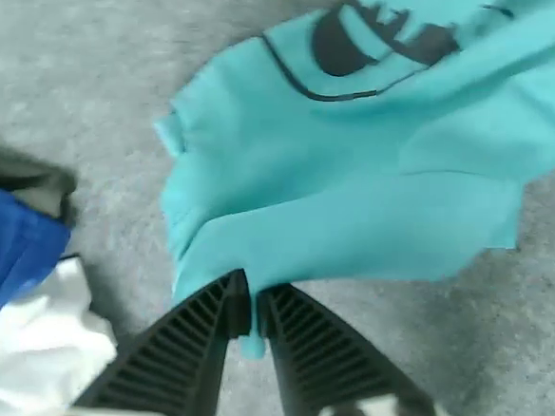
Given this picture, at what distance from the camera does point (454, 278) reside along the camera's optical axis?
0.807ft

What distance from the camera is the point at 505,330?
24.6cm

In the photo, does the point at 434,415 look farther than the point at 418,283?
No

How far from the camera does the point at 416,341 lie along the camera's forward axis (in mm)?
254

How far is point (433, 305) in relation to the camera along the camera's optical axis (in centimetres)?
25.0

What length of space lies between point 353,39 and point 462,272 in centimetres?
14.1

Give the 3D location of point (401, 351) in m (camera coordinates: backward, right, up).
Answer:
(-0.257, 0.074, -0.086)

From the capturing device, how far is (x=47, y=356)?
236 mm

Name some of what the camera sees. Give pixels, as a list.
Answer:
- teal shirt (354, 189)

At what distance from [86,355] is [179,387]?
18.6 cm

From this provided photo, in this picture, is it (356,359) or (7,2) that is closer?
(356,359)

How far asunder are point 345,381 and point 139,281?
0.21 metres

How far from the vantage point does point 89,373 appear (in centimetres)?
23.7

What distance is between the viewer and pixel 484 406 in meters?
0.25

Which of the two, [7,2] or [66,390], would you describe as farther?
[7,2]

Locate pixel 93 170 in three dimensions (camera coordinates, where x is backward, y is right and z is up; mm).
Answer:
(-266, -114, 23)

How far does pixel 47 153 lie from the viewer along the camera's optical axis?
0.882 ft

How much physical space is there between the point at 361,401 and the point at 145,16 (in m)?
0.24
